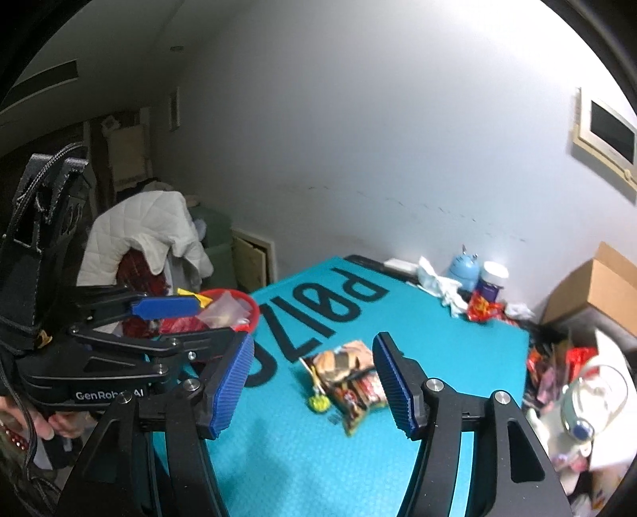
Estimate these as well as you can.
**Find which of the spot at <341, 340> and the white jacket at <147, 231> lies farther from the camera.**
the white jacket at <147, 231>

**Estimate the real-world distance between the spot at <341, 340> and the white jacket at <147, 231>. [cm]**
72.1 centimeters

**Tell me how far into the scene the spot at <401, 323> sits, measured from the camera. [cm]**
45.8 centimeters

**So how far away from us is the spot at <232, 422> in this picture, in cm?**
27.4 centimeters

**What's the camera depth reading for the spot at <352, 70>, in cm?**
54.0 centimeters

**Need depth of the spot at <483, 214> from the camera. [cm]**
47.3 centimeters

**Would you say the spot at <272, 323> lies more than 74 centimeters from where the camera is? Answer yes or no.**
no

